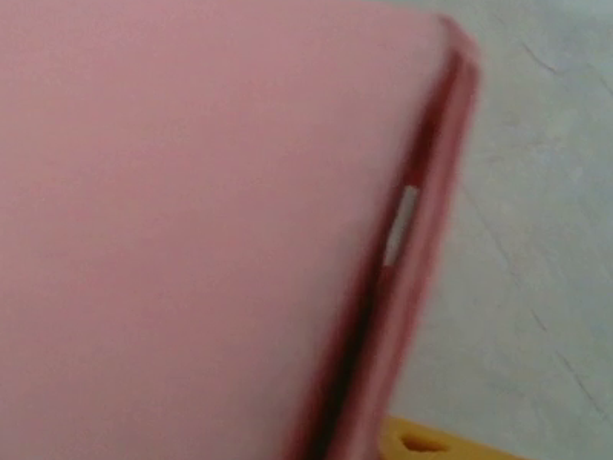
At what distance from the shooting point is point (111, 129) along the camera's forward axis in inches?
5.02

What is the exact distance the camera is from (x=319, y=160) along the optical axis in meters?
0.124

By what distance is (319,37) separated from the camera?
140 millimetres

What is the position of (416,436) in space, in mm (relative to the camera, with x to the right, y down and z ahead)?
(15, 28, 85)

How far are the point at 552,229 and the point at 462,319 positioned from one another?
27mm

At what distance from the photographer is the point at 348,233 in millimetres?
118

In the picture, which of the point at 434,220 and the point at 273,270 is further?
the point at 434,220

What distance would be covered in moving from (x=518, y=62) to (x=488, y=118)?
0.016 metres

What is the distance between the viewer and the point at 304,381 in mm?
106

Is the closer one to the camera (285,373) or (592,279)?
(285,373)

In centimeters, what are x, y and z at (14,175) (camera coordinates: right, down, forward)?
(-6.3, -1.2, 12.3)

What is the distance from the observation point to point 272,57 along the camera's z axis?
0.444 ft

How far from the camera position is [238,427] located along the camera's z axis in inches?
3.90

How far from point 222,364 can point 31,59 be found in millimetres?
88

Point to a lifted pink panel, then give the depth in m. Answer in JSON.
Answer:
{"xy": [88, 239], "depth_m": 0.116}

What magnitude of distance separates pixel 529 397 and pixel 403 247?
0.038 m

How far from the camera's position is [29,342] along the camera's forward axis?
105 mm

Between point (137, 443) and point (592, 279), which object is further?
point (592, 279)
